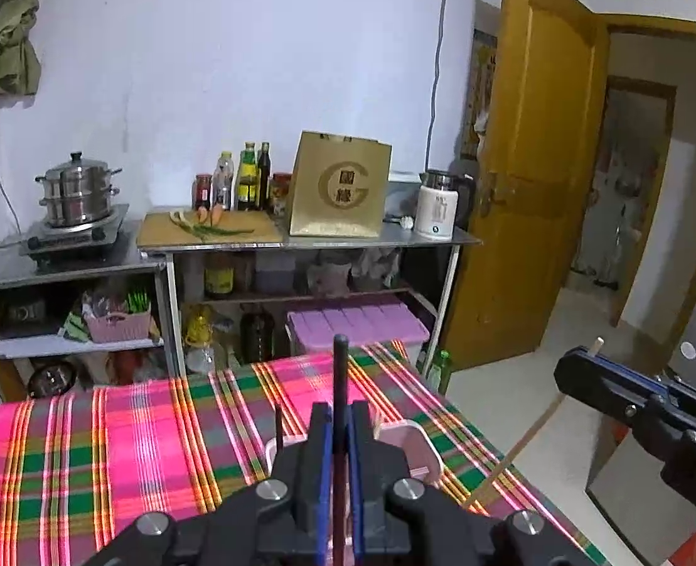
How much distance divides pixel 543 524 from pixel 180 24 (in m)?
1.599

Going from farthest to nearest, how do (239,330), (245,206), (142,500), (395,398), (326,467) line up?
(239,330)
(245,206)
(395,398)
(142,500)
(326,467)

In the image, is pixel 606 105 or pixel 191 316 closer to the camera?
pixel 191 316

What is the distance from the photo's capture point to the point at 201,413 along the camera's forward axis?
501 mm

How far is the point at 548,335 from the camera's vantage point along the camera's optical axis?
2.311 metres

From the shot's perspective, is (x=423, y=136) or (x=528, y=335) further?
(x=528, y=335)

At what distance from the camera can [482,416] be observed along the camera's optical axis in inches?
60.83

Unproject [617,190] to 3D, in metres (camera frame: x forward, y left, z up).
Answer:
(3.200, -2.771, 1.012)

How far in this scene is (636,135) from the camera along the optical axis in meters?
2.885

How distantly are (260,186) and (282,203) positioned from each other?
0.369 ft

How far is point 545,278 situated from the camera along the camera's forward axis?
6.119 feet

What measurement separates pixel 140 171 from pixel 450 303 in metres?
1.375

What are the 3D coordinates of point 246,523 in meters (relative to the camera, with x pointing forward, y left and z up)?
(0.064, 0.020, -0.047)

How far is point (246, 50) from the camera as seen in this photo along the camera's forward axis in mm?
1246

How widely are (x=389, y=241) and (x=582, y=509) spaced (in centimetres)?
125.6

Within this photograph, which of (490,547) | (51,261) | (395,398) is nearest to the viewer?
(490,547)

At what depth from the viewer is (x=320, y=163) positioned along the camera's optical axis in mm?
1099

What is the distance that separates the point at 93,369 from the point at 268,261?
2.727 feet

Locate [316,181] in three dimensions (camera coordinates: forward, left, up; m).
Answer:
(1.123, 0.092, 0.302)

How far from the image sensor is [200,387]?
1.803 feet

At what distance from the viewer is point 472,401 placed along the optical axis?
163.6 centimetres

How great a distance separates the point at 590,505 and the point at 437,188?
4.438ft

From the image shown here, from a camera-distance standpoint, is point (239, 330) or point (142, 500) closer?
point (142, 500)
